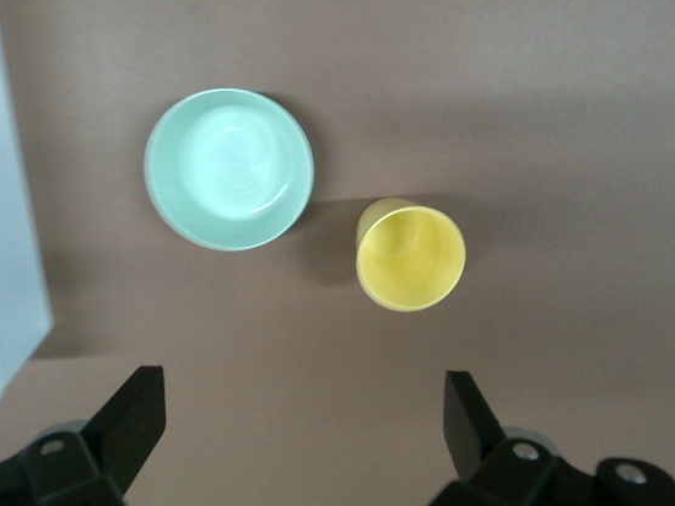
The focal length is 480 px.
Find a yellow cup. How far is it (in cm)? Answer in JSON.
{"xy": [409, 242], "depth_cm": 41.2}
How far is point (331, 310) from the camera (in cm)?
42.8
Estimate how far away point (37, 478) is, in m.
0.093
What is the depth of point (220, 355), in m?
0.431
